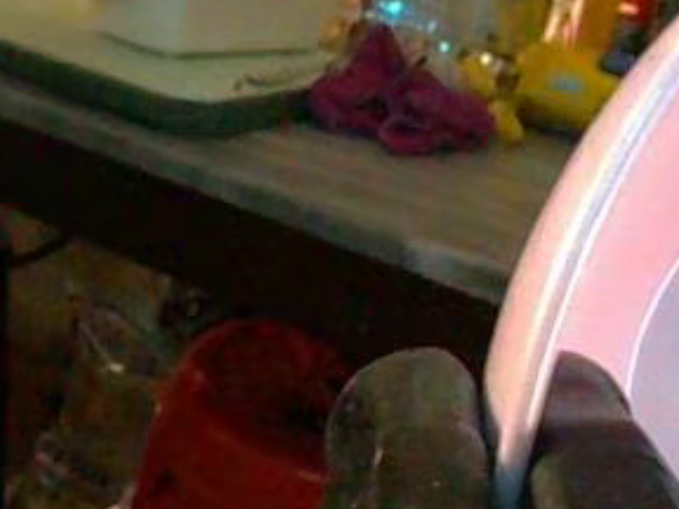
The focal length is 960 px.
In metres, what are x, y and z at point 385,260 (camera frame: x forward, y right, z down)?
(0.502, 0.024, 0.003)

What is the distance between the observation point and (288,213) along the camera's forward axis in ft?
1.706

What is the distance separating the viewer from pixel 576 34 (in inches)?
35.36

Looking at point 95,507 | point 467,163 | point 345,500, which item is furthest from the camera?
point 95,507

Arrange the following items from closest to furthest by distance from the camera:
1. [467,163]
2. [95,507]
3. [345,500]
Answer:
[345,500] < [467,163] < [95,507]

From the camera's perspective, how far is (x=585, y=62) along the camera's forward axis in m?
0.781

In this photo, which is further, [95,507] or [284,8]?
[95,507]

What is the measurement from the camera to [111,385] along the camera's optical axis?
102.7 centimetres

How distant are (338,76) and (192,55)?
4.21 inches

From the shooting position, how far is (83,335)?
1.071 metres

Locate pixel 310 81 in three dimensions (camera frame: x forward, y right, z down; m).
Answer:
(0.712, -0.021, -0.125)

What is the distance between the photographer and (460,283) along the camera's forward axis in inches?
18.87

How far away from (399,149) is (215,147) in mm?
130

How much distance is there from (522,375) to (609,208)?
0.049 ft

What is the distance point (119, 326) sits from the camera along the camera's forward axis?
3.599 feet

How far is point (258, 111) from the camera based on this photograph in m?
0.631

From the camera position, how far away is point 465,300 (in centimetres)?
48.3

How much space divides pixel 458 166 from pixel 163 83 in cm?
19.6

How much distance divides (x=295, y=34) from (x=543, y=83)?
0.671ft

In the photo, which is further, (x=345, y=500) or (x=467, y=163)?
(x=467, y=163)

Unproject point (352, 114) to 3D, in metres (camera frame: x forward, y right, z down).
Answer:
(0.665, 0.009, -0.095)
